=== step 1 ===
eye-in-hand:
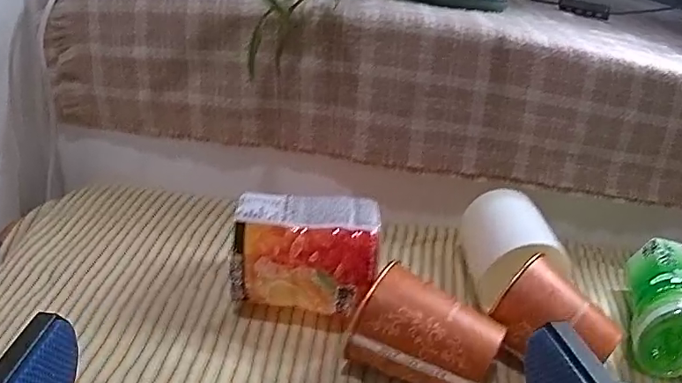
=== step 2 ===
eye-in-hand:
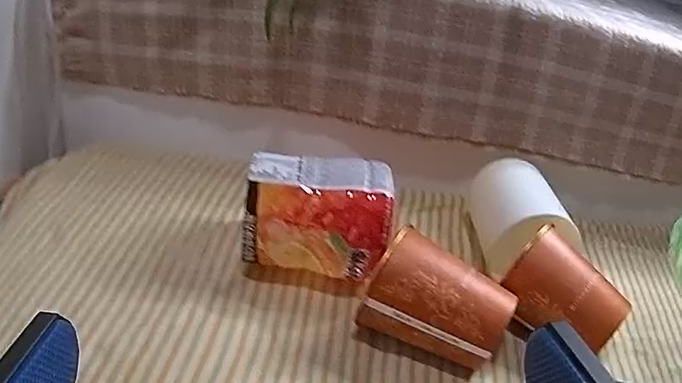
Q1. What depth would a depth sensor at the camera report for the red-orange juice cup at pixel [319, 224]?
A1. 33.7 cm

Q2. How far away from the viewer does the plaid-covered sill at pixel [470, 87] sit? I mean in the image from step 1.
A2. 42.7 cm

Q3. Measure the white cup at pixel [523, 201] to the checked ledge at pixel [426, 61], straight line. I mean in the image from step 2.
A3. 13.9 cm

